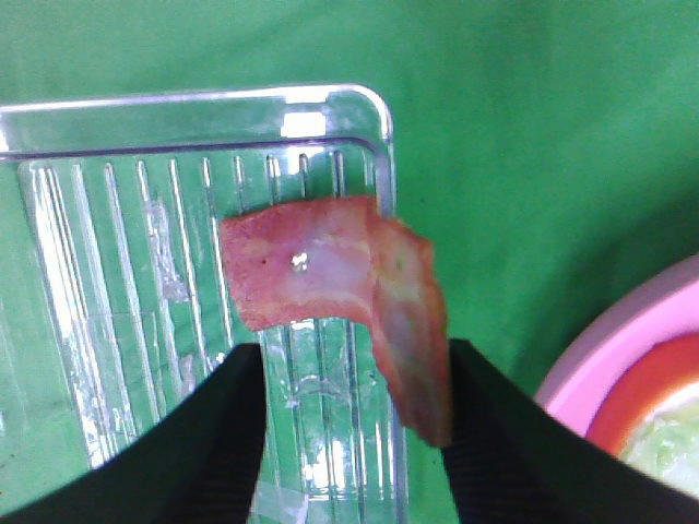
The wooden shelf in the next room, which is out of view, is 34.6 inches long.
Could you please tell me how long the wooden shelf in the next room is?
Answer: 34.6 inches
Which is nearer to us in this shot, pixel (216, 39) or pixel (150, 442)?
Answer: Pixel (150, 442)
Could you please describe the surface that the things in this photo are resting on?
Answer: They are resting on a plain green surface.
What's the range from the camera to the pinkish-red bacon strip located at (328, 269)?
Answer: 0.184 m
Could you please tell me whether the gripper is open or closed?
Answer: The gripper is partly open, with its jaws around the pinkish-red strip.
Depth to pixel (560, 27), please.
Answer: 0.162 m
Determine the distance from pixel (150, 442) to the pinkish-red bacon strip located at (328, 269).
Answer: 0.110 m
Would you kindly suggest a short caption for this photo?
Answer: Gripper holding a pinkish-red strip over a clear tray
